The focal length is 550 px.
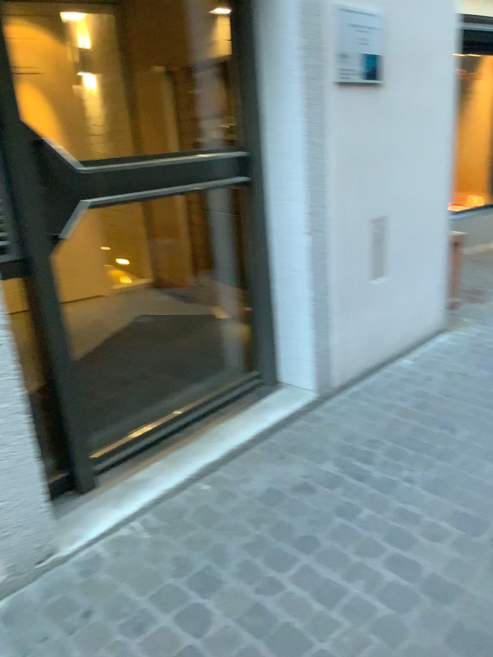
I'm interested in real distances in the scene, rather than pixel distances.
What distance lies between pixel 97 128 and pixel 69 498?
139 inches

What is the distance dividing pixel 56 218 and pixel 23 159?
209mm

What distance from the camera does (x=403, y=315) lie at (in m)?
3.16

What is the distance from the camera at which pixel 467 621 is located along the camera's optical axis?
146cm

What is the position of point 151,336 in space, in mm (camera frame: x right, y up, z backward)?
(-627, -100, -3654)

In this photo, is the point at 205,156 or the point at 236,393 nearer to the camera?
the point at 205,156

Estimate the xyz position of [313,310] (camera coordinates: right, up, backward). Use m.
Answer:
(0.31, 0.05, -2.49)

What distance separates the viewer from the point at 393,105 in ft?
8.99

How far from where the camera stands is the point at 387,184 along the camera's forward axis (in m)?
2.81

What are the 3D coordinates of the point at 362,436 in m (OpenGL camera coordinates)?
(0.50, -0.49, -2.35)

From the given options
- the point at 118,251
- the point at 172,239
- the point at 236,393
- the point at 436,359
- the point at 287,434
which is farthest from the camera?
the point at 118,251

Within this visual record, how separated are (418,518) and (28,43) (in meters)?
4.09

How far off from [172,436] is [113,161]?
1.12 metres

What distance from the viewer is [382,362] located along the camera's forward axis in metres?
3.07

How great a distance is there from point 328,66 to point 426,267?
1.45 meters

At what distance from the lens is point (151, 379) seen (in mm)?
2967

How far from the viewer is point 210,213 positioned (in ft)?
12.6

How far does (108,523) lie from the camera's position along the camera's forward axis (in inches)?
71.3

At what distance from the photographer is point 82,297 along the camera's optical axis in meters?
4.62

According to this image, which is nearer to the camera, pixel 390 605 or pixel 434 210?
pixel 390 605

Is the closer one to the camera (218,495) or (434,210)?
(218,495)

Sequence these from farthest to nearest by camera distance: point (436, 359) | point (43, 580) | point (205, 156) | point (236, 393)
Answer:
1. point (436, 359)
2. point (236, 393)
3. point (205, 156)
4. point (43, 580)

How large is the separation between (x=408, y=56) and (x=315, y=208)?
3.42ft
